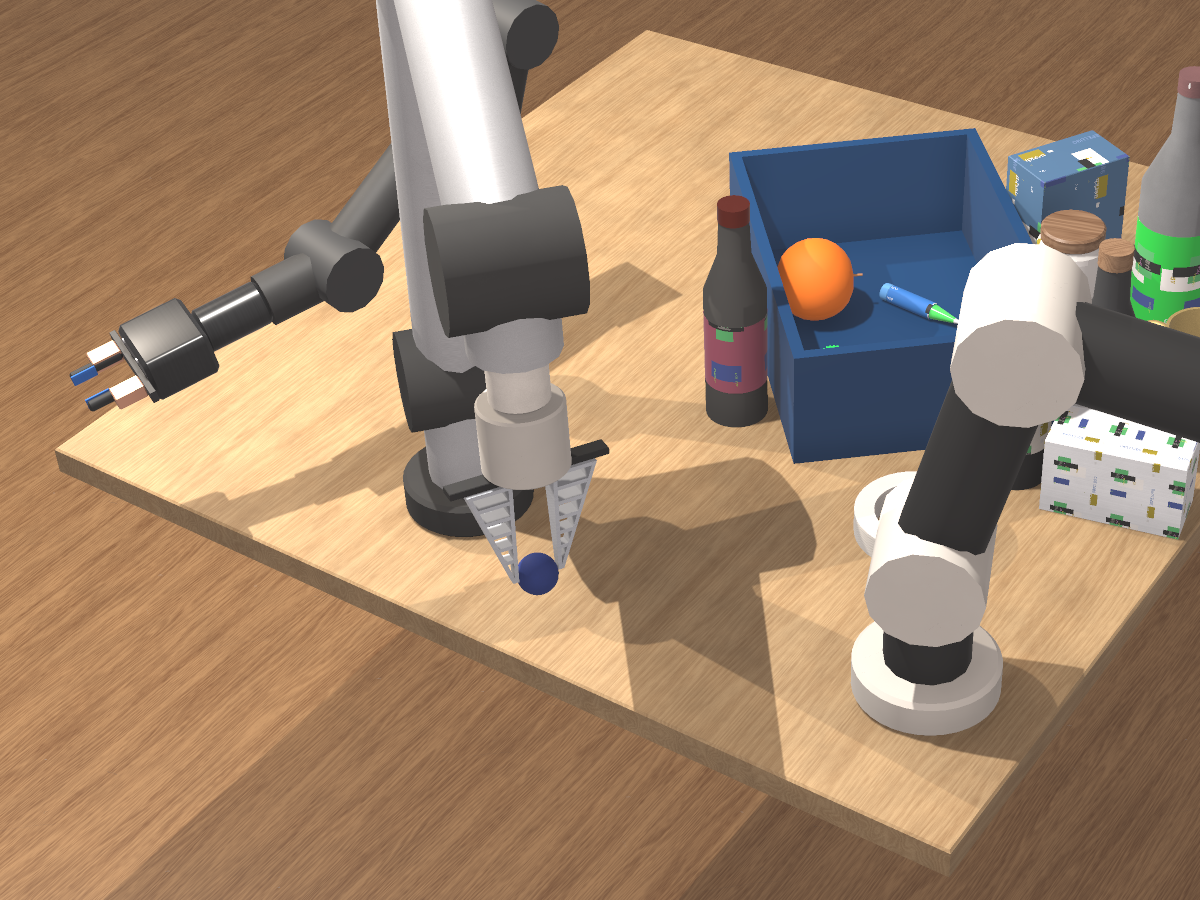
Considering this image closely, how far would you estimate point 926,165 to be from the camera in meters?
2.364

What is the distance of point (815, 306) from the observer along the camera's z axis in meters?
2.251

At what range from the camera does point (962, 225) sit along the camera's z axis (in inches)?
94.97

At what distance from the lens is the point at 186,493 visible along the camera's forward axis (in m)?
2.123

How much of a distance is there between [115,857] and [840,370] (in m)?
1.196

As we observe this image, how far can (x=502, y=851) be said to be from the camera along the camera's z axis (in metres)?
2.708

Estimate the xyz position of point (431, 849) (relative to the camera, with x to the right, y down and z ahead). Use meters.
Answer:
(-0.203, 0.481, 2.717)

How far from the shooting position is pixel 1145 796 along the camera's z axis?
2.727 metres

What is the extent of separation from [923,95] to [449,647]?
7.990 feet

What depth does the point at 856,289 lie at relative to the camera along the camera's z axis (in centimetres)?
233.7

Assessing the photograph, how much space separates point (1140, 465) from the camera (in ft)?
6.452

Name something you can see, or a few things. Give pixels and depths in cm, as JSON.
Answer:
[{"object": "marker", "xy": [915, 303], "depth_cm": 228.4}, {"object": "bottle", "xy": [735, 323], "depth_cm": 209.0}]

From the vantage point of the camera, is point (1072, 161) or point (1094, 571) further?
point (1072, 161)

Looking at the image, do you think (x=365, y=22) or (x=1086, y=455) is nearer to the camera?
(x=1086, y=455)

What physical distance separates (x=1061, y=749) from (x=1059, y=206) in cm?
84.9

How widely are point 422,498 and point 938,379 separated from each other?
48.5 centimetres

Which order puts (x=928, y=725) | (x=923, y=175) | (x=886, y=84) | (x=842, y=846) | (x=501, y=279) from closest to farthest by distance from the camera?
(x=501, y=279), (x=928, y=725), (x=923, y=175), (x=842, y=846), (x=886, y=84)

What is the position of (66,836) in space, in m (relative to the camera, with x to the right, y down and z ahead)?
(-0.654, 0.474, 2.764)
